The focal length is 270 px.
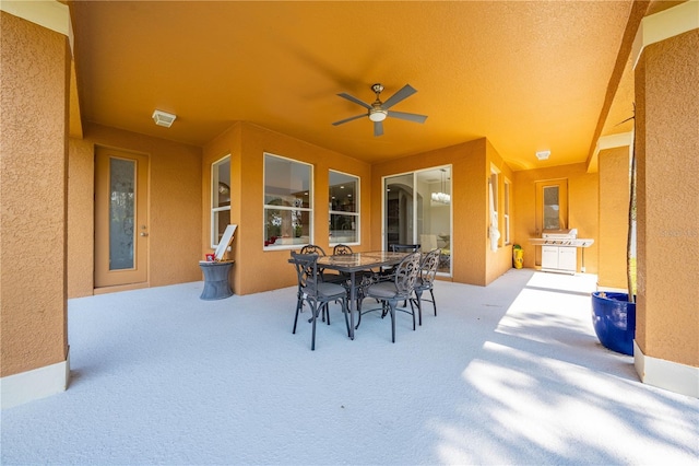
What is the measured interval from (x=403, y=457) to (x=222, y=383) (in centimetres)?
126

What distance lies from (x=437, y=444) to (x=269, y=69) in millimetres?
3362

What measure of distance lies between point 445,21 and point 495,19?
402 mm

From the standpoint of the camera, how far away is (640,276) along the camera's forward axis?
2.00 m

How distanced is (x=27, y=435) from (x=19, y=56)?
2133 millimetres

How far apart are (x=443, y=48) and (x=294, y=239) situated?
12.2 feet

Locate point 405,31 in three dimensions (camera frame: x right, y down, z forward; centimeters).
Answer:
(48, -171, 228)

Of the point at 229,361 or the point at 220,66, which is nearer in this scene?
the point at 229,361

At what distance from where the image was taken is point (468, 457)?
4.00 ft

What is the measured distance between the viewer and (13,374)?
159 cm

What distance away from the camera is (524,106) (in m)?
3.71

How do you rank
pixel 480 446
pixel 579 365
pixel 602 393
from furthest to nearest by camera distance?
pixel 579 365, pixel 602 393, pixel 480 446

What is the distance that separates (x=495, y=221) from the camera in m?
5.55

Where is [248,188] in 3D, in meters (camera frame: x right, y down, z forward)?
(-1.61, -0.71, 4.28)

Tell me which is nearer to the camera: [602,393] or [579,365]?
[602,393]

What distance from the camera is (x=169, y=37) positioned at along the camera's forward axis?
236 centimetres

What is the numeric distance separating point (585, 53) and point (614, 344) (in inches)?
106

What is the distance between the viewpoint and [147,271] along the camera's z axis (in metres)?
4.71

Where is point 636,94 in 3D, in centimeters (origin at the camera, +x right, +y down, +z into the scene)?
(220, -106, 206)

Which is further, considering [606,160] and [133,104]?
[606,160]

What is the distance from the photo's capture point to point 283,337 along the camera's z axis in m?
2.59

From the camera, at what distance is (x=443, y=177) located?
5727 millimetres

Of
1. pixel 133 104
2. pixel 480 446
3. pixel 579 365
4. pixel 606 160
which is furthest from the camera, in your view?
pixel 606 160
